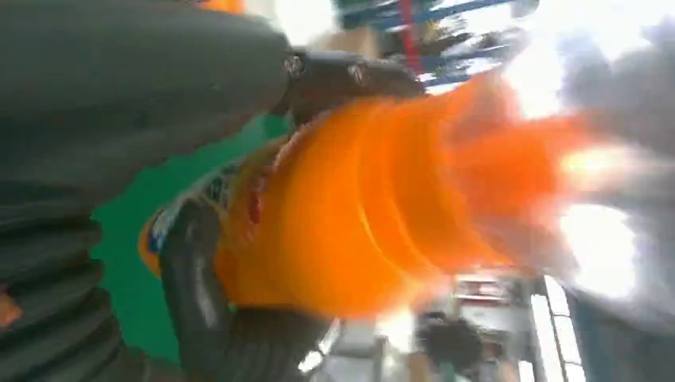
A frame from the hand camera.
Estimate depth: the spot at [127, 329].
14.6 inches.
What's the depth of the spot at [129, 319] in this frame?
14.7 inches.
Please compute the straight-line distance between the spot at [129, 319] and the spot at [127, 329].
0.4 inches.
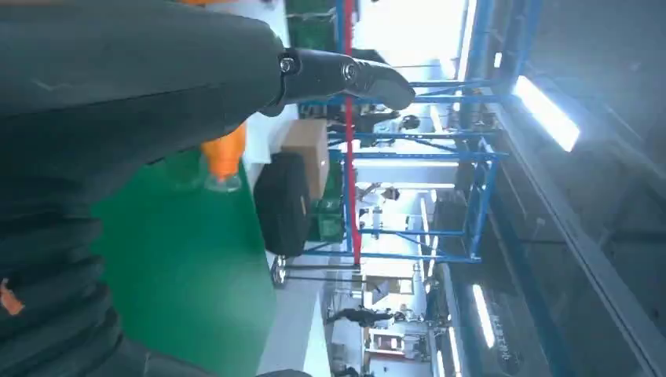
Estimate depth: the spot at [125, 310].
16.7 inches.
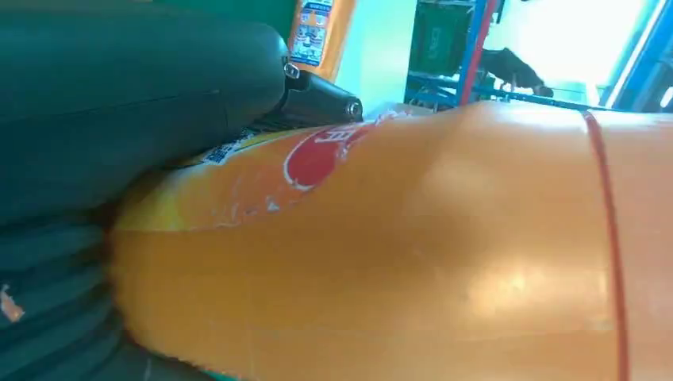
Estimate depth: the spot at [323, 66].
18.7 inches.
